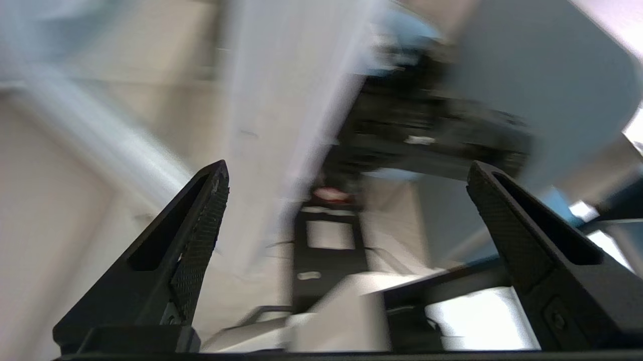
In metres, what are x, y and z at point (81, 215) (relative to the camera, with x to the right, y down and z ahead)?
(-0.271, 0.038, 0.364)

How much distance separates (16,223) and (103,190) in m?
0.09

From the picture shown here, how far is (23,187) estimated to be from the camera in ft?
1.17

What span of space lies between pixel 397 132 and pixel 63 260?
0.47 meters

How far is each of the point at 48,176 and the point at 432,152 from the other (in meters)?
0.53

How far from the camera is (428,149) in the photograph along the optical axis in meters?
0.54

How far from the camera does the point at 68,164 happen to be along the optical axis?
1.286 ft

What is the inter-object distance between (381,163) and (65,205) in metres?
0.44

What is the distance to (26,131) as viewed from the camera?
39.7 centimetres

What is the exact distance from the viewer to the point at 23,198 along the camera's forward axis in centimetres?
35.0

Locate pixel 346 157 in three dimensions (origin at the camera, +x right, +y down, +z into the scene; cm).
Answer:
(4.0, -4.2, 55.8)

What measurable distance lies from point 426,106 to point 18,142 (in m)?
0.54

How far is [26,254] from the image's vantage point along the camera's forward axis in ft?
1.06

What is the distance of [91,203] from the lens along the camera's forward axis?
0.39 metres

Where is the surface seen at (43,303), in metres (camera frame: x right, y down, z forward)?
(-0.283, 0.124, 0.329)

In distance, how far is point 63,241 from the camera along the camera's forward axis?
0.34 meters

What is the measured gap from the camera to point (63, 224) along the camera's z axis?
34.8cm
